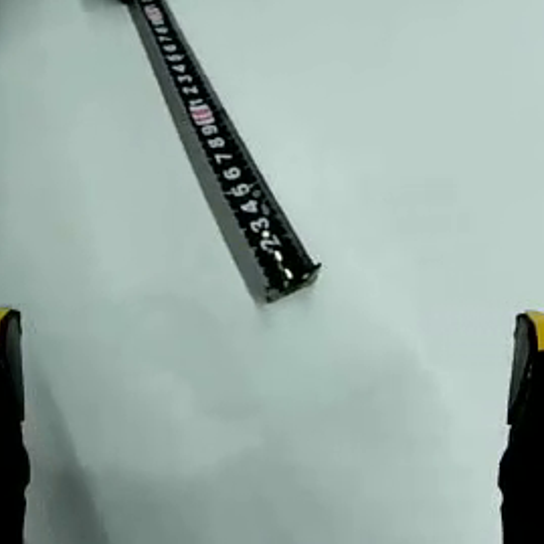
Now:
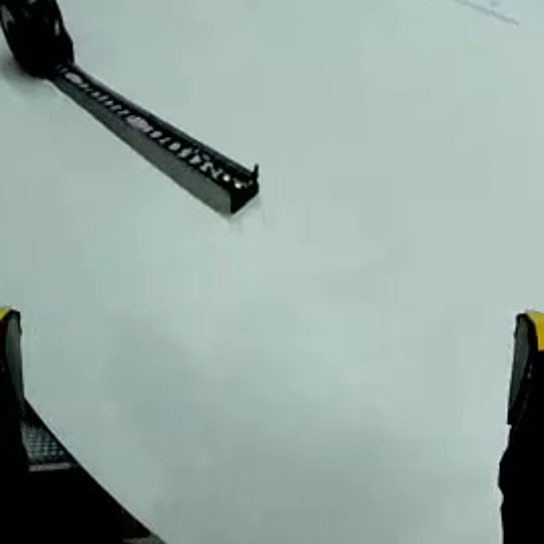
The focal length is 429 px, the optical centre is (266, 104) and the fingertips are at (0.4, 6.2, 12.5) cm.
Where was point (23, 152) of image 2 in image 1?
[62, 100]
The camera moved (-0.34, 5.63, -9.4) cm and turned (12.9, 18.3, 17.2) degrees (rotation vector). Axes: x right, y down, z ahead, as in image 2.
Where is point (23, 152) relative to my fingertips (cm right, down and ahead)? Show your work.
Same point in image 1: (62, 100)
Lens distortion: large, but it has little effect on this depth
Corrected for the turn = (62, 100) rotated by (-12.9, -18.3, -17.2) degrees = (-131, 314)
Parallax in y = 314 − 152 = 162 px
Pixels from centre = 314 − 104 = 210 px
Depth = (focal length × move down − pixels from centre × move ahead) ÷ parallax = (429 × 5.63 − 210 × (-9.4)) ÷ 162 = (2415.27 − (-1974)) ÷ 162 = 4389.27 ÷ 162 = 27.1 cm
Right of the camera ≈ -17.4 cm
Down from the camera ≈ 3.4 cm
From the fingertips = (right, down, depth) − fingertips = (-17.4, 3.4, 27.1) − (0.4, 6.2, 12.5) = (-17.8, -2.8, 14.6) cm
Between the fingers? no
